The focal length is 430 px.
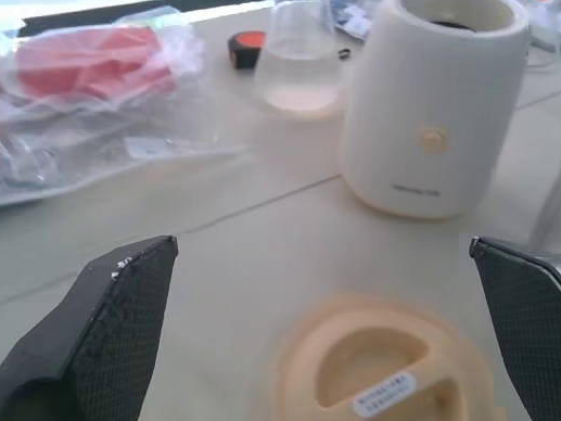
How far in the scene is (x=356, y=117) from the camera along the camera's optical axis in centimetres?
34.3

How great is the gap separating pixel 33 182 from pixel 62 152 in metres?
0.035

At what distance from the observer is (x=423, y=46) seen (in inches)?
11.12

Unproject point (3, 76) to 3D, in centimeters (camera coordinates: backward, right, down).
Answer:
(-42.3, -27.3, -13.3)

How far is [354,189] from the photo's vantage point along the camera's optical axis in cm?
36.9

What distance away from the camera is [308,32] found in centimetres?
43.2

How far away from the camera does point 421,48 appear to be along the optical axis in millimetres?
284

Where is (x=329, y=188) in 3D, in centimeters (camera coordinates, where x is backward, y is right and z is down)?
(-38.6, 4.3, -2.0)

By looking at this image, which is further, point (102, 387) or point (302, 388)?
point (302, 388)

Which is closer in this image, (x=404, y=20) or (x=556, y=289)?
(x=556, y=289)

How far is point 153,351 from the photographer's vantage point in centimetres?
8.2

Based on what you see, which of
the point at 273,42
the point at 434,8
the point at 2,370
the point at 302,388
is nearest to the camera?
the point at 2,370

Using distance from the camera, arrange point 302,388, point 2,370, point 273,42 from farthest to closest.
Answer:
point 273,42 → point 302,388 → point 2,370

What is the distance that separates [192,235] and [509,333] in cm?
28.1

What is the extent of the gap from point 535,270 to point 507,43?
10.19 inches

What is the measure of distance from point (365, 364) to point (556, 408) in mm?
189

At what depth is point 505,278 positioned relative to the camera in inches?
3.32

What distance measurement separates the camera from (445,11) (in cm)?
33.0

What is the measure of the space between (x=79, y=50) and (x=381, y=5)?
0.327 metres

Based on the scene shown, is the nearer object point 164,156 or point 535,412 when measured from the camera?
point 535,412

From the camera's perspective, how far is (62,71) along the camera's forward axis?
422 millimetres

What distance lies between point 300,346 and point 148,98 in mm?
289

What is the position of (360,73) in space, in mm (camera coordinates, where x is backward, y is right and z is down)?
(-328, 61, -105)
